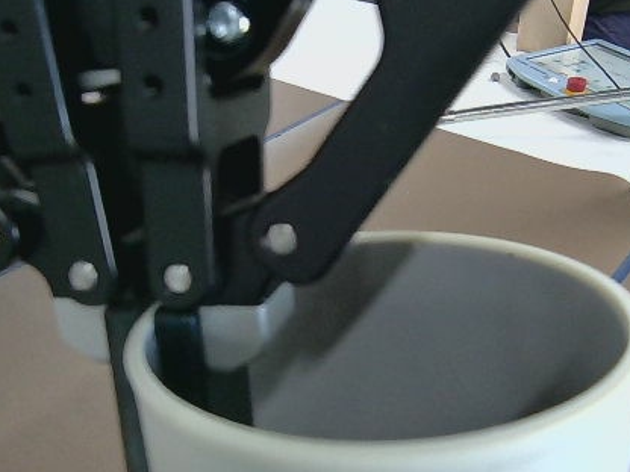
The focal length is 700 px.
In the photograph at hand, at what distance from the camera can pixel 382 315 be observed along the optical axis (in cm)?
15.4

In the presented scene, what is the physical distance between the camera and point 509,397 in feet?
0.476

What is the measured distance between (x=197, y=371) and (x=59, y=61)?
6.0cm

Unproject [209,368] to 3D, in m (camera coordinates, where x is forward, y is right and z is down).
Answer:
(0.134, -0.020, 0.025)

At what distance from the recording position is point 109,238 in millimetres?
126

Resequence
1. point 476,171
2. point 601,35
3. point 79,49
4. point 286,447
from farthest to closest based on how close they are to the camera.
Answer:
1. point 601,35
2. point 476,171
3. point 79,49
4. point 286,447

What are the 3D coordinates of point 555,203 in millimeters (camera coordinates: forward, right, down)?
(662, 227, -31)

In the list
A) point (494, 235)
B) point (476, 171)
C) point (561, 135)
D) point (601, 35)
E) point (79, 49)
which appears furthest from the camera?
point (601, 35)

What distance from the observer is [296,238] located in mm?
114

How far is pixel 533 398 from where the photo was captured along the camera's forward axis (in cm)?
14.0

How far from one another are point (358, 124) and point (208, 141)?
26 millimetres

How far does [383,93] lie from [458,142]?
2.284 ft

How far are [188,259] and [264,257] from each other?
1.3 cm

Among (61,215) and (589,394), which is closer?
(589,394)

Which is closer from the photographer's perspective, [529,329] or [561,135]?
[529,329]

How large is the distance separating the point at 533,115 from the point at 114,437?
0.832 m

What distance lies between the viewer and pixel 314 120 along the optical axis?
827 millimetres

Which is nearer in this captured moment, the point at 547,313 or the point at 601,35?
the point at 547,313

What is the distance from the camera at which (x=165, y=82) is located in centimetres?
10.7

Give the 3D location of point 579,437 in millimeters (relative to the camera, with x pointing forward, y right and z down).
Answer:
(99, 37, 29)

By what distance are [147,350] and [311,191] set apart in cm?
4.3

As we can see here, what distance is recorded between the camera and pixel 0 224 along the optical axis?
0.125 meters

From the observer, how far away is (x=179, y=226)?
0.118 metres
